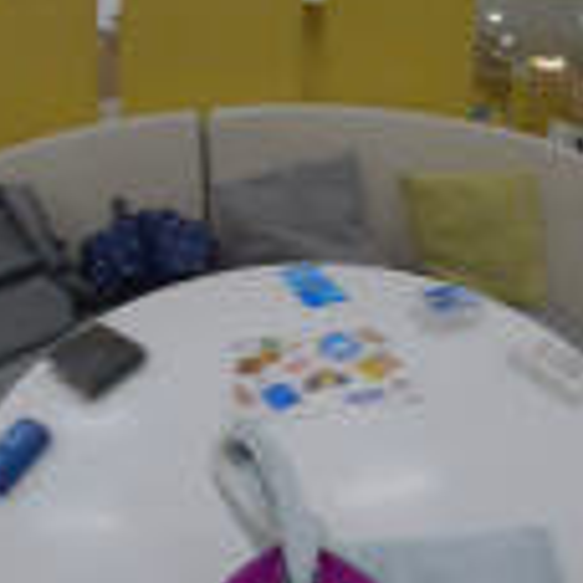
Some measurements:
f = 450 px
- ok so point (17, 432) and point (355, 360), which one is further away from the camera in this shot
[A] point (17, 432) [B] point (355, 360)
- [B] point (355, 360)
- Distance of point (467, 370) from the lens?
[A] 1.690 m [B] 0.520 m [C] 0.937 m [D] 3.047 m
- [B] 0.520 m
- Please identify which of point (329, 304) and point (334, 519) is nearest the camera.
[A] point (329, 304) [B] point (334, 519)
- [B] point (334, 519)
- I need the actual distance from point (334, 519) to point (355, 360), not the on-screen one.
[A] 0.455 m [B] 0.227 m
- [B] 0.227 m
